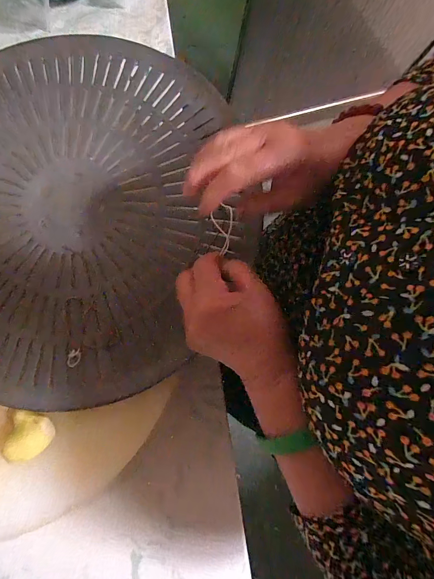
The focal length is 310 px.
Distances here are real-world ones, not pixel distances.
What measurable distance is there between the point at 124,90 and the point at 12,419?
1.327ft

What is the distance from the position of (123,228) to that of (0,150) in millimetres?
192

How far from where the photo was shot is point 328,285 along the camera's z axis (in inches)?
8.61

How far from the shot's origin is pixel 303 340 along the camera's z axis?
9.28 inches

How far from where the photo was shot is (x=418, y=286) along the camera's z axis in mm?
184

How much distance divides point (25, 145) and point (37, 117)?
40mm

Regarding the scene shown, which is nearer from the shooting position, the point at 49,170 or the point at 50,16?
the point at 49,170

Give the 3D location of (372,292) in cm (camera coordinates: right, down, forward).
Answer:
(8.8, -0.1, 19.9)

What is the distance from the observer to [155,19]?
18.69 inches

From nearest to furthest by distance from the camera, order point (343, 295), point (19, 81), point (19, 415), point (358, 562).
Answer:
point (343, 295)
point (358, 562)
point (19, 415)
point (19, 81)

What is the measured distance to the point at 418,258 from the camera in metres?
0.189

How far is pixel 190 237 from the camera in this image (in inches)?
13.95

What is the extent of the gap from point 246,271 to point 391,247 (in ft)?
0.357

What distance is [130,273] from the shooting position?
13.50 inches

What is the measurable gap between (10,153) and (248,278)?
0.338 m

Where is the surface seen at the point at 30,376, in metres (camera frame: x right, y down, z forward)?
(-0.196, 0.088, 0.307)

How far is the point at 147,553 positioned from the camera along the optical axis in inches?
14.78

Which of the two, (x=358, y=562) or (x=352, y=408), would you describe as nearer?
(x=352, y=408)

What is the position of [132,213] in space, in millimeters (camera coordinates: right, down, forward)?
(-104, -94, 353)

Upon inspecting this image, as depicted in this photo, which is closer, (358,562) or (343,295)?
(343,295)

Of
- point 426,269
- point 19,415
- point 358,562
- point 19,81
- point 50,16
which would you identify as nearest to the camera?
point 426,269

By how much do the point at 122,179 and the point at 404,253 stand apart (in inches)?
11.69

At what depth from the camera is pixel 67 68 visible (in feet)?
1.180
